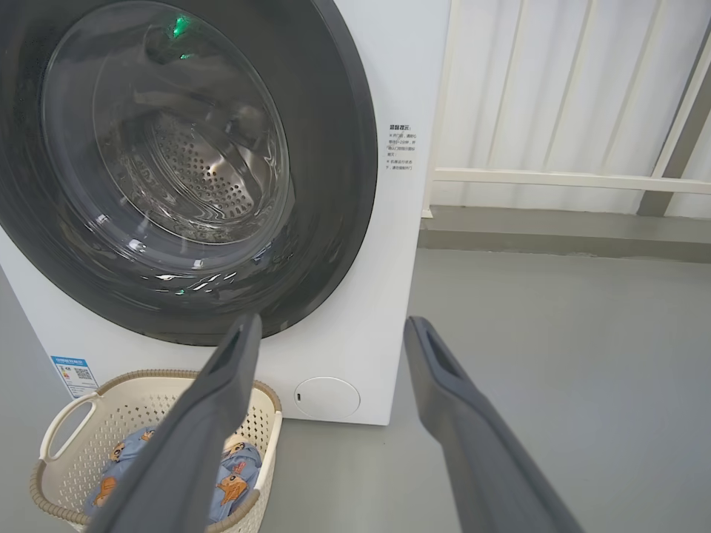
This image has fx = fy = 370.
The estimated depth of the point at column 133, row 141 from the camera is 0.429 m.
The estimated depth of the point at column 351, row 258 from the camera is 0.401 m.
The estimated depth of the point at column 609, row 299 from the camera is 1.035 m.
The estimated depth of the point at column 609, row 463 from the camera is 0.608 m.
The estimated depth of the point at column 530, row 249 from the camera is 1.270 m.
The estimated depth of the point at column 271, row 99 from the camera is 0.354 m.
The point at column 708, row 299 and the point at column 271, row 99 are 1.278 m apart.
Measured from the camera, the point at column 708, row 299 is 1.051 m away.
